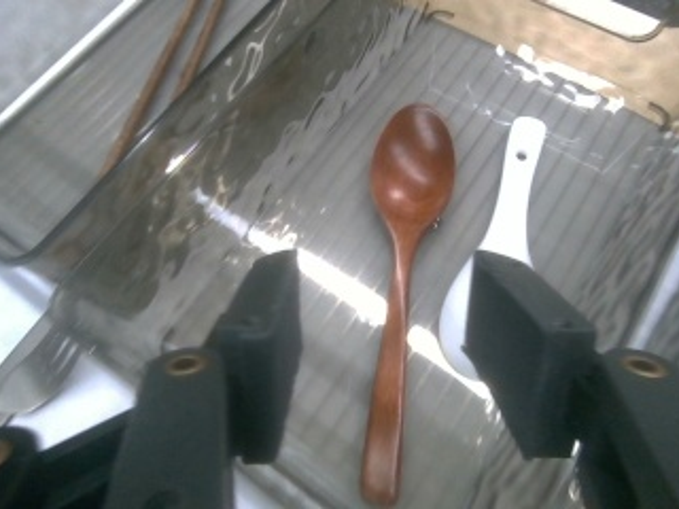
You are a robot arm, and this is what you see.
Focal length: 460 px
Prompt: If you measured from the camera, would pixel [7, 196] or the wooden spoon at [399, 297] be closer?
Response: The wooden spoon at [399, 297]

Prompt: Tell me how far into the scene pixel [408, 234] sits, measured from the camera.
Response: 21.4 cm

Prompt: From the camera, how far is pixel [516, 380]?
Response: 7.8 cm

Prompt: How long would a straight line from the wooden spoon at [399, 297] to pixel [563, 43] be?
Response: 17.2 cm

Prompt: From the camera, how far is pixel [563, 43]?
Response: 25.0 cm

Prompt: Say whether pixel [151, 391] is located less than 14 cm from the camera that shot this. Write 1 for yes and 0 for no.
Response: 1

